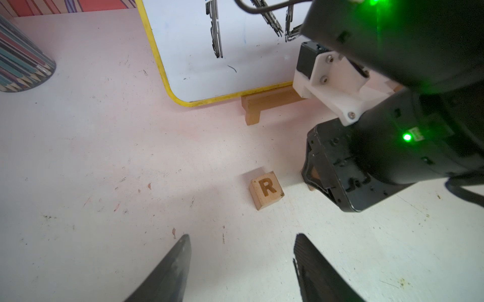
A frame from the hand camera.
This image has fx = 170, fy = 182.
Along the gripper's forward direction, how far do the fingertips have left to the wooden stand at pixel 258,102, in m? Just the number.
0.149

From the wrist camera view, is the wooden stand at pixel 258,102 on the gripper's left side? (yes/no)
No

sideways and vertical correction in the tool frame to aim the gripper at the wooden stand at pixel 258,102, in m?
right by 0.019; up by 0.042

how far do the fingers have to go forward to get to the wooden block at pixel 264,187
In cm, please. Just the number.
8.8

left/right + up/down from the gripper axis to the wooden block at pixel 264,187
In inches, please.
right by 1.0; down by 1.3

